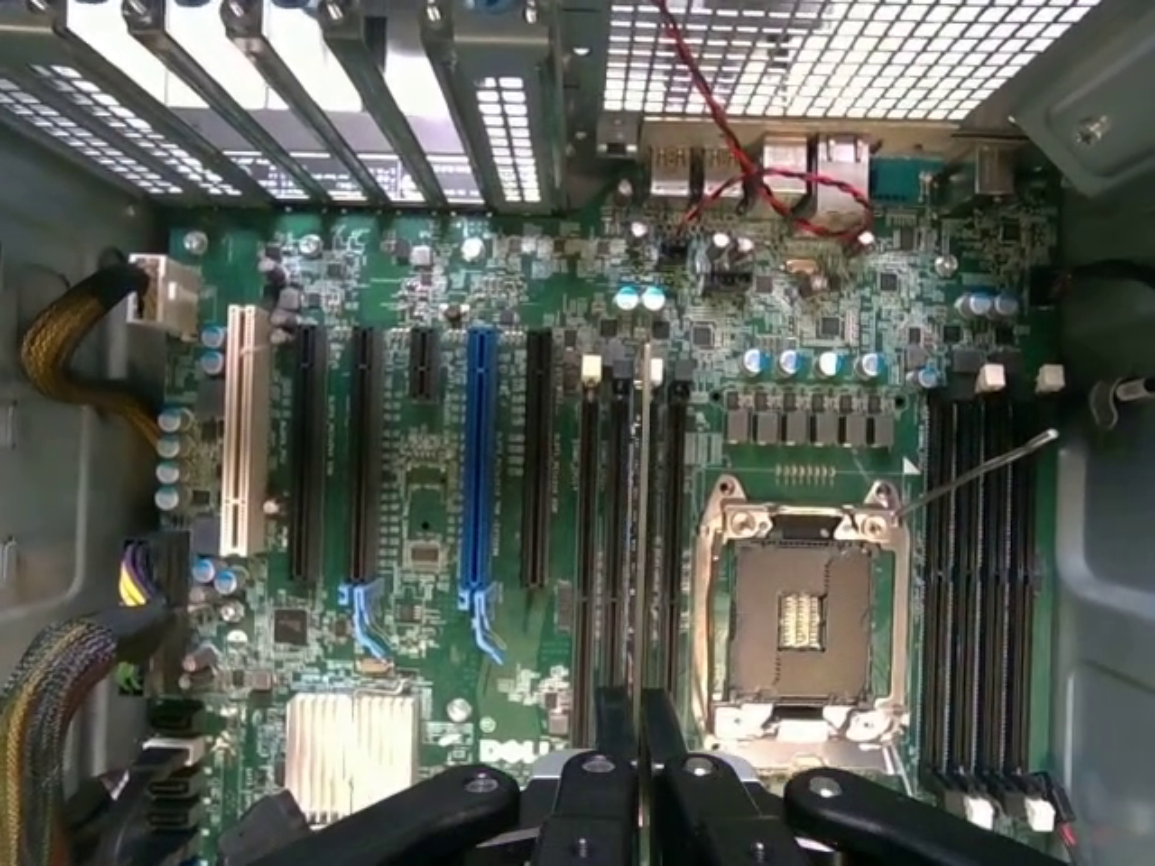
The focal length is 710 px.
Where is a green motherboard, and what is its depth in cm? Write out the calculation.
Location: (358, 663)
Opposite edges: (192, 530), (961, 470)
Apparent size = sqrt((961 - 192)^2 + (530 - 470)^2) = 771 px
True size: about 27.6 cm
Depth = focal length * true size / apparent size = 710 * 27.6 / 771 = 25.4 cm
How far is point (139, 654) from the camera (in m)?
0.20
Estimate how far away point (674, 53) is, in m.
0.19
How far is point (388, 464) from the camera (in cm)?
25.6
